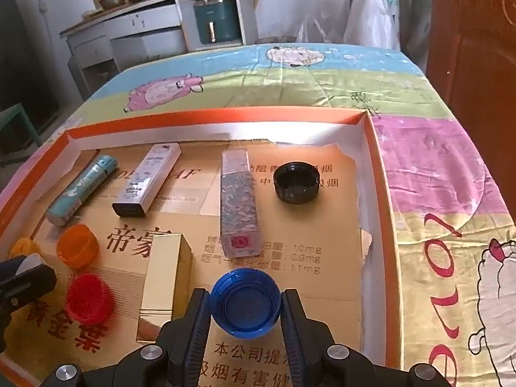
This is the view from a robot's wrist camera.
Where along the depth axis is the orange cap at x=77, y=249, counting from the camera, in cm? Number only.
16.9
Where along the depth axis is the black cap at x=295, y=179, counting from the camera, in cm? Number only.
18.6
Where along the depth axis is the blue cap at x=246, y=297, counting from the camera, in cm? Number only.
12.5
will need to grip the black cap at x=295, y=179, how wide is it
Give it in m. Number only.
0.029
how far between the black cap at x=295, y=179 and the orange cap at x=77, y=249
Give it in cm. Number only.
15.3
